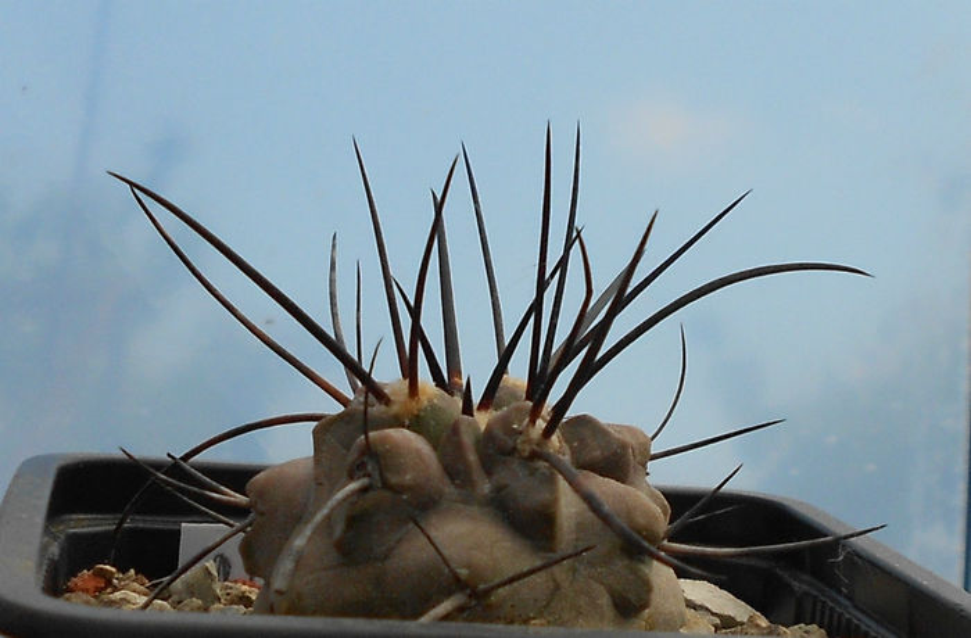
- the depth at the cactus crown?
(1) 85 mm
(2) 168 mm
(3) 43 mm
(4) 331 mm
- (2)
